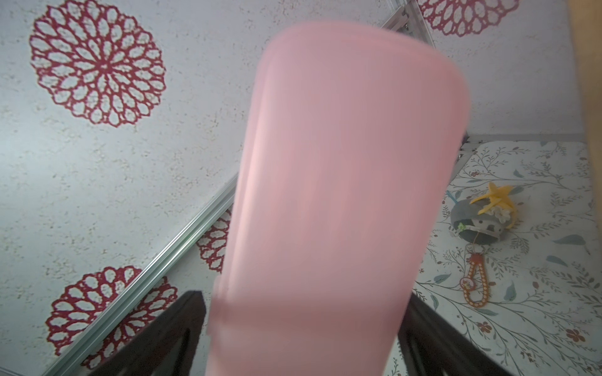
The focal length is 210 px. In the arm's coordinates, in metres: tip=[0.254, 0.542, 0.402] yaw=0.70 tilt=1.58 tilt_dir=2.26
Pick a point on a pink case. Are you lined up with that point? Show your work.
Pink case: pixel (358, 116)
Where the gripper would land if lowered straight down: (299, 304)
Error right in the picture ≈ 0.063 m
Error up in the picture ≈ 0.005 m
Picture right, in the arm's axes = (cos(yaw), sin(yaw)) = (cos(0.70), sin(0.70)) = (0.765, 0.644)
Picture up, in the arm's axes = (-sin(yaw), cos(yaw)) = (-0.644, 0.765)
Move = error right * picture right + error up * picture up = 0.063 * (0.765, 0.644) + 0.005 * (-0.644, 0.765) = (0.045, 0.044) m
New position = tip + move = (0.254, 0.542) + (0.045, 0.044) = (0.299, 0.586) m
Length of the move = sqrt(0.045^2 + 0.044^2) = 0.063 m
Lined up (within 0.02 m)? 0.063 >= 0.02, so no
